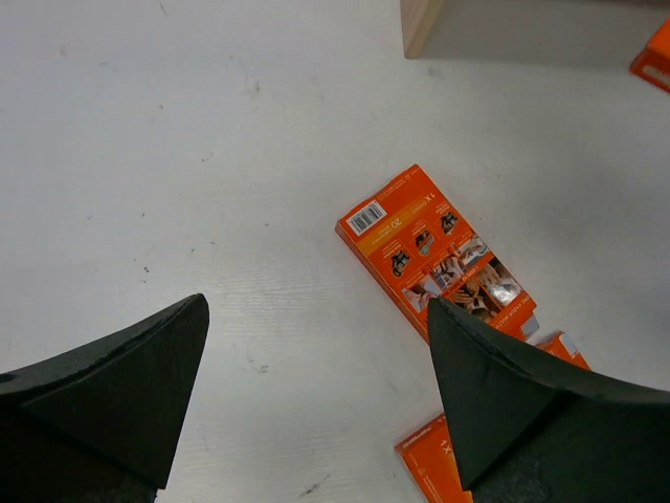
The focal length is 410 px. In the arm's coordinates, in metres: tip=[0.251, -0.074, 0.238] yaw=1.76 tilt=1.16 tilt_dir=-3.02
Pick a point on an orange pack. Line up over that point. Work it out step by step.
Orange pack: pixel (408, 235)
Spot straight below the gripper: (295, 341)
Gap right in the picture ≈ 0.097 m
Gap up in the picture ≈ 0.094 m
Picture right, in the arm's axes = (cos(yaw), sin(yaw)) = (cos(1.76), sin(1.76)) = (-0.188, 0.982)
Picture up, in the arm's axes = (-sin(yaw), cos(yaw)) = (-0.982, -0.188)
Move = gap right × picture right + gap up × picture up = 0.097 × (-0.188, 0.982) + 0.094 × (-0.982, -0.188) = (-0.111, 0.078) m
New position = tip + move = (0.251, -0.074) + (-0.111, 0.078) = (0.140, 0.004) m
Length of the move = √((-0.111)² + 0.078²) = 0.136 m
Lined up before moving (within 0.02 m)? 0.136 ≥ 0.02, so no
